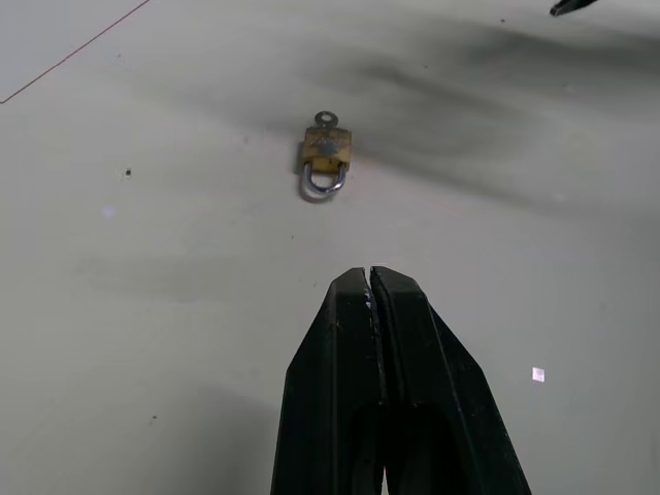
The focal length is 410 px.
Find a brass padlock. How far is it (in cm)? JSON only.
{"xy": [326, 146], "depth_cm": 19.0}
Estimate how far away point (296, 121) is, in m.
0.215
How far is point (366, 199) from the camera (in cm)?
18.8
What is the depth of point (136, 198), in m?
0.180
